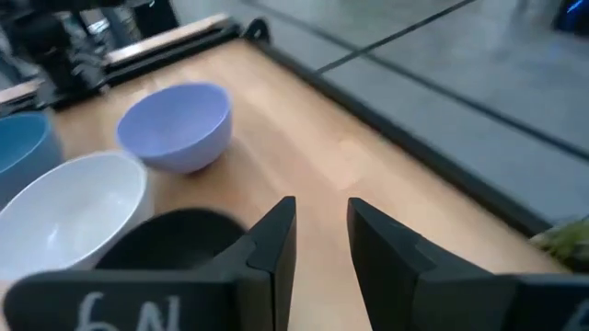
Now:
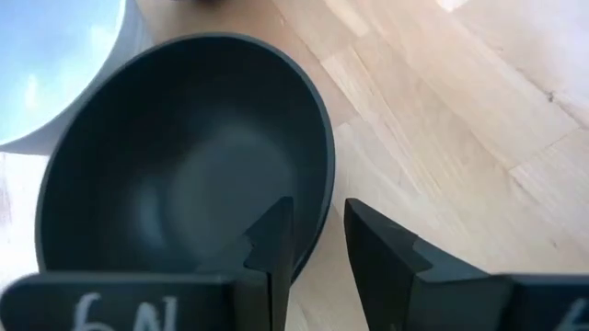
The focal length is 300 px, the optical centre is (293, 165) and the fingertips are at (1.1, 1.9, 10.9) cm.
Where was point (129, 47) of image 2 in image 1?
[141, 212]
